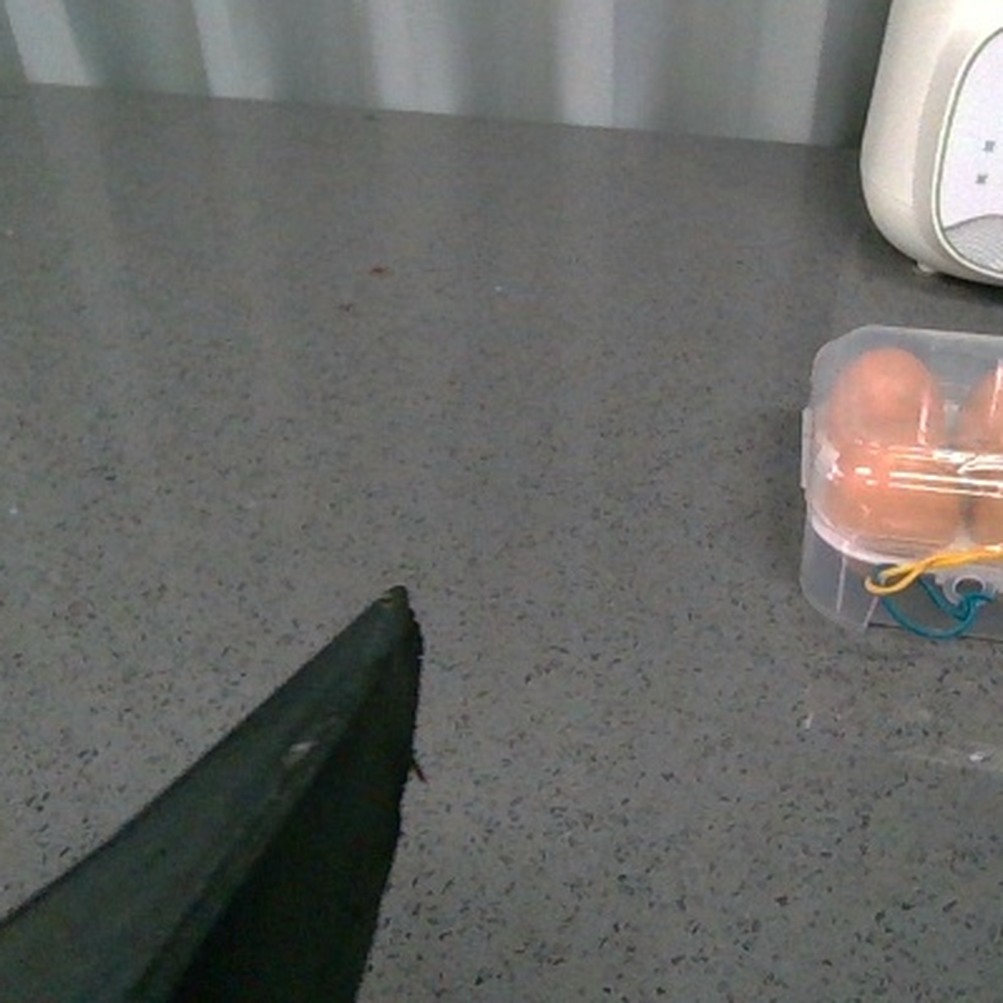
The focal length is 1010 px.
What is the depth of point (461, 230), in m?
0.596
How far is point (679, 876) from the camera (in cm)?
25.3
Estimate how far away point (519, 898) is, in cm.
24.6
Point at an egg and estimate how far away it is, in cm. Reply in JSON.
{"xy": [881, 400], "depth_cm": 34.1}
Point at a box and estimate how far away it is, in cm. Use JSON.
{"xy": [971, 486], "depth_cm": 30.4}
